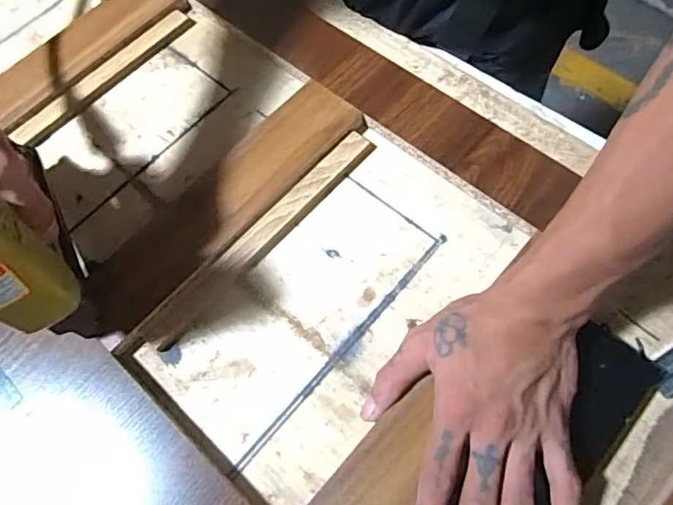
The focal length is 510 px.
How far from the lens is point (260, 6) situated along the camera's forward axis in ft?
1.667

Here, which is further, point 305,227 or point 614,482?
point 305,227

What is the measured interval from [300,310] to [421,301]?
0.090m

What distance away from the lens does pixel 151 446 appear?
33.3 centimetres

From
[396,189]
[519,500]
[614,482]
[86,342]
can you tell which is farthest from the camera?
[396,189]

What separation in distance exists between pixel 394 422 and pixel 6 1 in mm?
586

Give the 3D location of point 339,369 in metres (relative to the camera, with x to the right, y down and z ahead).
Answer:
(0.002, 0.082, 0.357)

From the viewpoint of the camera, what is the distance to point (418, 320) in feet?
1.207

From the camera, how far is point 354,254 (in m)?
0.394

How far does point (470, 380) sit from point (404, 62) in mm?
311

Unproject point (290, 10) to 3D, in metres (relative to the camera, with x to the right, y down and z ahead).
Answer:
(-0.045, -0.238, 0.502)

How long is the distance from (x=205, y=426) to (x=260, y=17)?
382 millimetres

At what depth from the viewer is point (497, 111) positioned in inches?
17.32

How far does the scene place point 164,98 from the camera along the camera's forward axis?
47.6cm

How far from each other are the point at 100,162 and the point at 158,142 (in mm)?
53

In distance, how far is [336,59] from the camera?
45.7 centimetres

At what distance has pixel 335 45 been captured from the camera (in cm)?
46.5

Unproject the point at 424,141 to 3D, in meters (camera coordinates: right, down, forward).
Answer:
(0.071, -0.090, 0.413)

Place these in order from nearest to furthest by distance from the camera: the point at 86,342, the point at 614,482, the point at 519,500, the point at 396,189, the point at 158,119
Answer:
the point at 519,500, the point at 614,482, the point at 86,342, the point at 396,189, the point at 158,119

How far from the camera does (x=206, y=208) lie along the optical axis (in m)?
0.403

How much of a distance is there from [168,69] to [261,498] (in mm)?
388

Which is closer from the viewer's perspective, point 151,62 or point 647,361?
point 647,361
